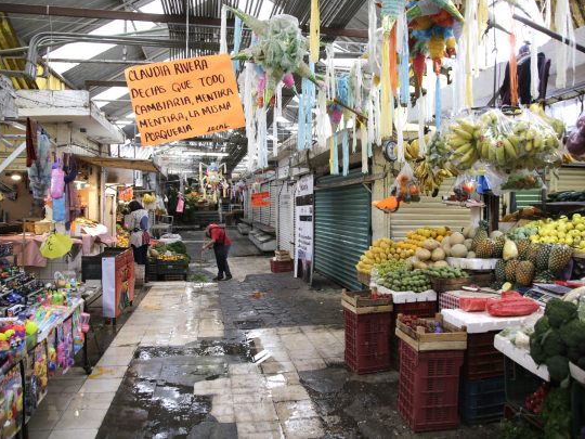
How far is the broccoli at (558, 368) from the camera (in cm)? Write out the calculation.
Opposite edges: (557, 354), (557, 382)
Actual size ≈ 17.3 cm
Apparent size = 382 - 354 = 28 px
Focal length ≈ 440 px
Depth = focal length × actual size / apparent size = 440 × 17.3 / 28 = 271.9 cm
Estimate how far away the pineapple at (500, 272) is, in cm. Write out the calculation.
Opposite edges: (499, 259), (499, 282)
Actual size ≈ 29.5 cm
Apparent size = 282 - 259 = 23 px
Depth = focal length × actual size / apparent size = 440 × 29.5 / 23 = 564.3 cm
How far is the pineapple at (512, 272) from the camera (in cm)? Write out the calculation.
Opposite edges: (514, 259), (510, 282)
Actual size ≈ 28.3 cm
Apparent size = √((514 - 510)² + (282 - 259)²) = 23 px
Depth = focal length × actual size / apparent size = 440 × 28.3 / 23 = 541.4 cm
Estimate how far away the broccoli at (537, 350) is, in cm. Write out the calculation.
Opposite edges: (535, 332), (538, 365)
Actual size ≈ 21.7 cm
Apparent size = √((538 - 535)² + (365 - 332)²) = 33 px
Depth = focal length × actual size / apparent size = 440 × 21.7 / 33 = 289.3 cm
